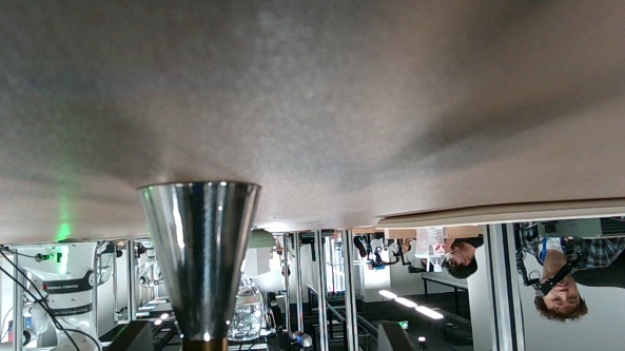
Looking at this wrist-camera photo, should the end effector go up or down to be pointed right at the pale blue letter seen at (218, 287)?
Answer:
No pale blue letter in view, so I can't say.
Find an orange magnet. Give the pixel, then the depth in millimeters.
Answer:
I don't see the orange magnet anywhere in the frame.
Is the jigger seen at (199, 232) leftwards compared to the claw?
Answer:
yes
